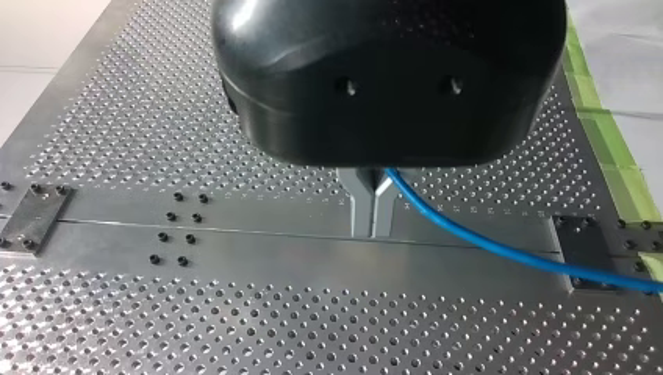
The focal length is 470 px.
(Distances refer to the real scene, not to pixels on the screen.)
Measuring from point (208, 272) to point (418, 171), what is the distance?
0.289 meters

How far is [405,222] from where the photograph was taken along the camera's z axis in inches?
21.96

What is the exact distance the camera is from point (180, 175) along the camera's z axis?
1.968 ft

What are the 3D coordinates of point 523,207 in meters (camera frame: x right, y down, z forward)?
(0.226, 0.006, 0.578)

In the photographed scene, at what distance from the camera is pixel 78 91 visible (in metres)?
0.705

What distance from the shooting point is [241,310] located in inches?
18.92

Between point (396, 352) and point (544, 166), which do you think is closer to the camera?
point (396, 352)

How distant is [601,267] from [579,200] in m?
0.099

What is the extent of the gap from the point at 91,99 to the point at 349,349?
0.526 meters

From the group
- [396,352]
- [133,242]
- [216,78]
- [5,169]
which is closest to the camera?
[396,352]

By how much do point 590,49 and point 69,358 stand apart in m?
0.874

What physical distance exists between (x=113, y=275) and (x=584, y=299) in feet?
1.622

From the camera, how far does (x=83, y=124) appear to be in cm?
65.8

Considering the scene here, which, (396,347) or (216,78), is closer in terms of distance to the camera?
(396,347)

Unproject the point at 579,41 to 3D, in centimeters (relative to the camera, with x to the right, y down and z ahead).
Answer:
(41.8, -27.8, 82.3)

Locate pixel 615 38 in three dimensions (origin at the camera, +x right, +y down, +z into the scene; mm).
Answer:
(491, -289, 839)

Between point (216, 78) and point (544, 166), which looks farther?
point (216, 78)

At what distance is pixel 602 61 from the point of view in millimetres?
787

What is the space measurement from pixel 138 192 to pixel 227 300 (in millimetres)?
194

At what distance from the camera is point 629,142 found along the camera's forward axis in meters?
0.657

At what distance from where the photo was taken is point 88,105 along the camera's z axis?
68.5 centimetres

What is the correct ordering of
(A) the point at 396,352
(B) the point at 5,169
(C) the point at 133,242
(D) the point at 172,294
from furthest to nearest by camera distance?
(B) the point at 5,169, (C) the point at 133,242, (D) the point at 172,294, (A) the point at 396,352

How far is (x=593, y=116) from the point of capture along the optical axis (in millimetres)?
692
